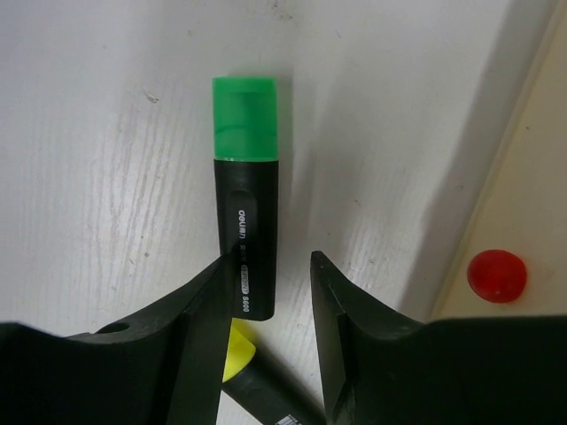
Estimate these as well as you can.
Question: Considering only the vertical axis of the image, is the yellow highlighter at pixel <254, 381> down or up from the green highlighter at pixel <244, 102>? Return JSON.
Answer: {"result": "down"}

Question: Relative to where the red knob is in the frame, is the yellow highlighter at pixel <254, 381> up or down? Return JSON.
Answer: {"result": "down"}

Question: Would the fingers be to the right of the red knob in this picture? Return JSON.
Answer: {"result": false}

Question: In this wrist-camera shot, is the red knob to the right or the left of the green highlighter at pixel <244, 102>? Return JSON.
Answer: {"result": "right"}

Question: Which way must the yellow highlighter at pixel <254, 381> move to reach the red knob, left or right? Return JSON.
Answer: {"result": "right"}

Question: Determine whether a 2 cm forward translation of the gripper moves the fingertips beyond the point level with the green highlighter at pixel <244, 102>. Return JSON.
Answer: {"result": false}

